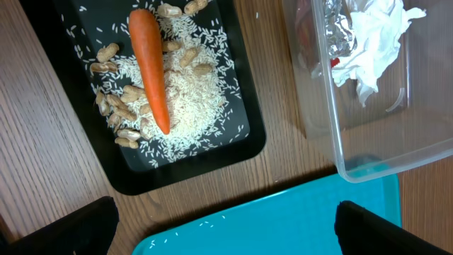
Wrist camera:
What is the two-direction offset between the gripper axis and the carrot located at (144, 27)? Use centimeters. 8.3 cm left; 6.2 cm up.
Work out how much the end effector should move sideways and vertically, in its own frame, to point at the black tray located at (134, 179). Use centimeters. 11.7 cm left; 11.4 cm down.
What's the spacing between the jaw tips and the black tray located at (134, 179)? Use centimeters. Around 23.0 cm.
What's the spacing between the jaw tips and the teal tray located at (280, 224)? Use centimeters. Around 29.5 cm.
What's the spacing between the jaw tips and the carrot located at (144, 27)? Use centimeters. Around 20.6 cm.
